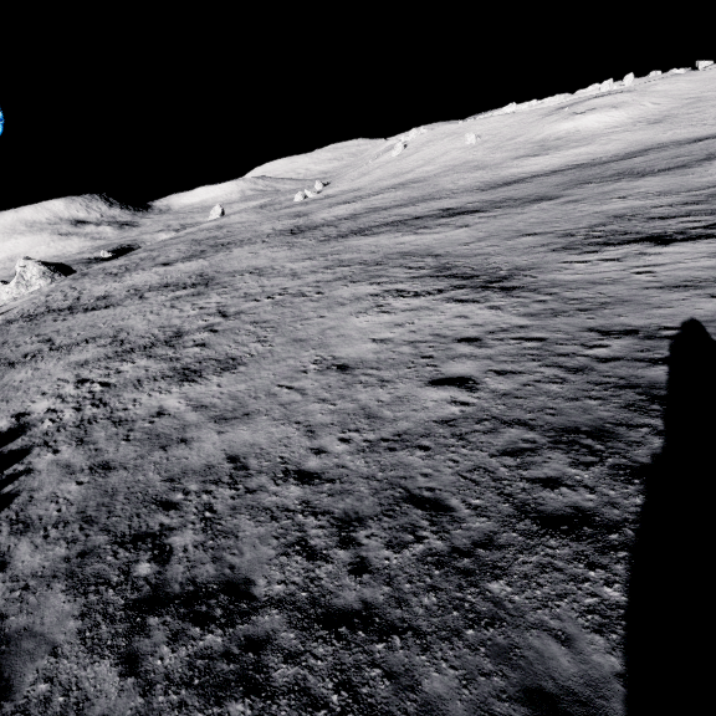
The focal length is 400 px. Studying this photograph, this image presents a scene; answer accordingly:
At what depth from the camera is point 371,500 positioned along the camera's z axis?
29.1 feet

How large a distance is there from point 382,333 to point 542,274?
896 cm

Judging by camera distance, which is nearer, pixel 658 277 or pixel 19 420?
pixel 658 277

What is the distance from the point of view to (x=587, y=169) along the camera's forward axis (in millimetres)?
47849

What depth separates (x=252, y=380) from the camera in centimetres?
1632

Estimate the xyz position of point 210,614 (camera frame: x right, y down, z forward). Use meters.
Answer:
(-2.68, 4.65, 7.25)

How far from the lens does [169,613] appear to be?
749 cm

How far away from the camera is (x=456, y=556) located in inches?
277

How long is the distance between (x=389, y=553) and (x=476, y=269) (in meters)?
18.9

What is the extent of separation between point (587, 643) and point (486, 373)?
8.18 metres

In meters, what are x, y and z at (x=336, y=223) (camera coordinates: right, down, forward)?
(-3.13, -19.14, 55.93)

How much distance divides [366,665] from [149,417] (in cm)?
1296

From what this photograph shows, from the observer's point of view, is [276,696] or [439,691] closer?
[439,691]

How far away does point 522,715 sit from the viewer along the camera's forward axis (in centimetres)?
472

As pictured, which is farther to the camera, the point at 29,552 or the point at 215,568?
the point at 29,552

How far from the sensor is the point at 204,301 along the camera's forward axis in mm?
30988

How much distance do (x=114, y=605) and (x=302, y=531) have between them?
391cm

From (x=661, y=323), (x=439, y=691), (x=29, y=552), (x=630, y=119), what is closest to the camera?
(x=439, y=691)

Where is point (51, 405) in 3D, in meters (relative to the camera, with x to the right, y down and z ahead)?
(-14.53, 2.25, 18.69)

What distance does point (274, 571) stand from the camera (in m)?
7.77

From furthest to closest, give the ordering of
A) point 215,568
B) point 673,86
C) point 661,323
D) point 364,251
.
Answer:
point 673,86 → point 364,251 → point 661,323 → point 215,568

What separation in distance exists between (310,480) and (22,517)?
8.68 metres

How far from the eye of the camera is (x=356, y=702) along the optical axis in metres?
5.30
